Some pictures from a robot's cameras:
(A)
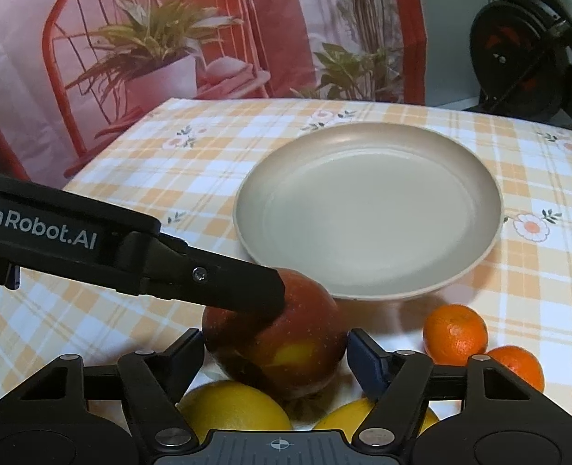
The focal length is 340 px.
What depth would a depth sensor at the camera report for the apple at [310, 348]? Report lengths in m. 0.129 m
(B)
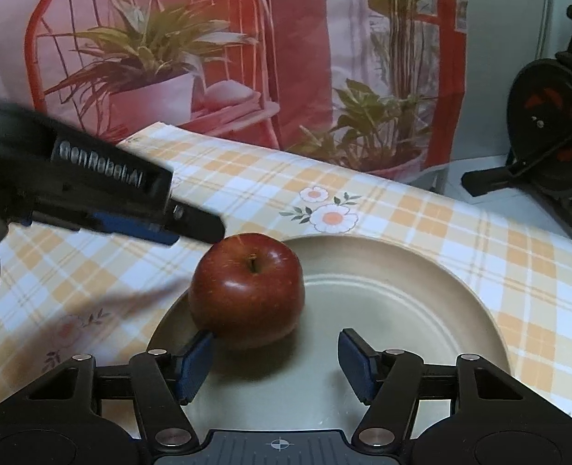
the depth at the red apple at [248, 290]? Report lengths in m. 0.138 m
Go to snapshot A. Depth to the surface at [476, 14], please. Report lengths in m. 1.086 m
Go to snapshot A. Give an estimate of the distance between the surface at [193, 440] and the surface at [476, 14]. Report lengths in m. 1.644 m
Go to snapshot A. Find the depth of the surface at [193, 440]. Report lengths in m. 0.055 m
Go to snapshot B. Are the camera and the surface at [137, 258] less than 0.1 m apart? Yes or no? no
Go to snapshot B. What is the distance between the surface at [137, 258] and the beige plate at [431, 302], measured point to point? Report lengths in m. 0.228 m
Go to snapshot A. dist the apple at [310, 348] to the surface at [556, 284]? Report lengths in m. 0.192 m
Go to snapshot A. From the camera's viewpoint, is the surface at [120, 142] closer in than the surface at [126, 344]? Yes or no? no
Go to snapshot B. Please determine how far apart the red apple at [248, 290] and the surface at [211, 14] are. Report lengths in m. 0.505 m
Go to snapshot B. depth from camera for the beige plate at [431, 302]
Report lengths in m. 0.199 m
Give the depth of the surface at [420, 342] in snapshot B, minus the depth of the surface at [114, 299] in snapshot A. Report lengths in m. -0.075 m
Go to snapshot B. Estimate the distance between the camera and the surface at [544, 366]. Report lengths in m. 0.164 m
